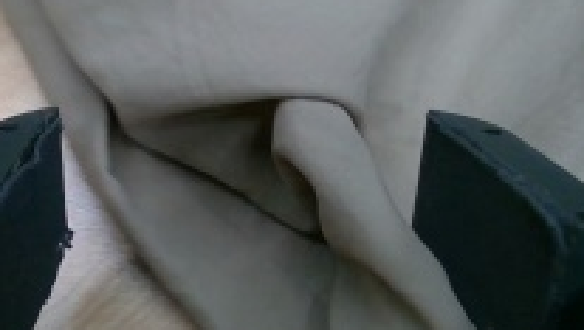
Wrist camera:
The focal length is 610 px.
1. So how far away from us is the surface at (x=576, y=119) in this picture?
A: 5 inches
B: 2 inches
A
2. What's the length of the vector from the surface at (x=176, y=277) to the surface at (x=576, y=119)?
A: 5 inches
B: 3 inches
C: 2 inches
B
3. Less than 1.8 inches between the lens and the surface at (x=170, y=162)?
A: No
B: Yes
A
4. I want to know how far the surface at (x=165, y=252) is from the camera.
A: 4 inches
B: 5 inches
A
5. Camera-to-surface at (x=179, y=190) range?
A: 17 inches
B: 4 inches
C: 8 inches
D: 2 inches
B
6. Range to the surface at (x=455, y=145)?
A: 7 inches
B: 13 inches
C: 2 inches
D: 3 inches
D
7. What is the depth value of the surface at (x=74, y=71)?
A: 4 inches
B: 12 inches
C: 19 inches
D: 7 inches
A
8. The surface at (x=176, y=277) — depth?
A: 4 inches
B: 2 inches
A
